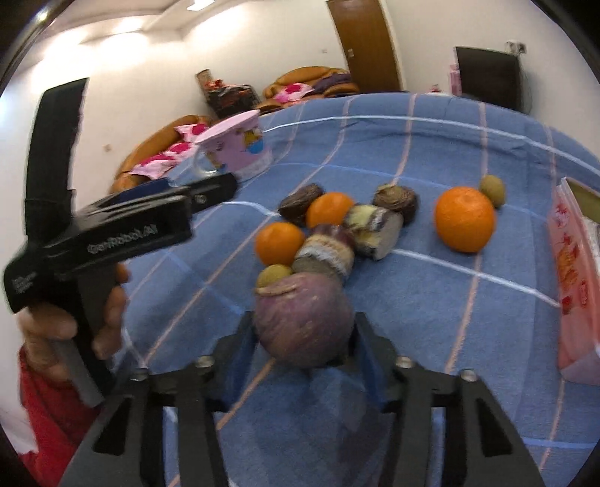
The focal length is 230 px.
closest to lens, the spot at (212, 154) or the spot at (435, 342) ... the spot at (435, 342)
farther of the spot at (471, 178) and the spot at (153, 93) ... the spot at (153, 93)
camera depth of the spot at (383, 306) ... 12.8 centimeters
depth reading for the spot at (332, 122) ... 27.8 centimeters
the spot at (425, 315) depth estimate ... 11.5 centimeters
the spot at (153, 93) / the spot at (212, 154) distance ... 383.2 centimeters
